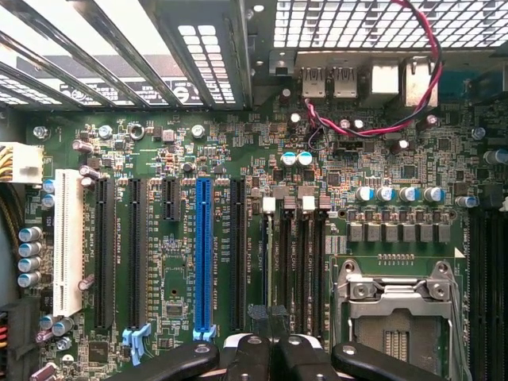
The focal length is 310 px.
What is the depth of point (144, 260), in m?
0.192
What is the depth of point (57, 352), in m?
0.195
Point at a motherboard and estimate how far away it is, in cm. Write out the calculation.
Pixel: (200, 225)
Edge pixels: (39, 239), (469, 238)
Size in pixels = sqrt((469 - 39)^2 + (239 - 238)^2) = 430 px
Actual size ≈ 26.7 cm
Distance from the camera = focal length * actual size / size in pixels = 310 * 26.7 / 430 = 19.2 cm
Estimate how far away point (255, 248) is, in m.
0.193
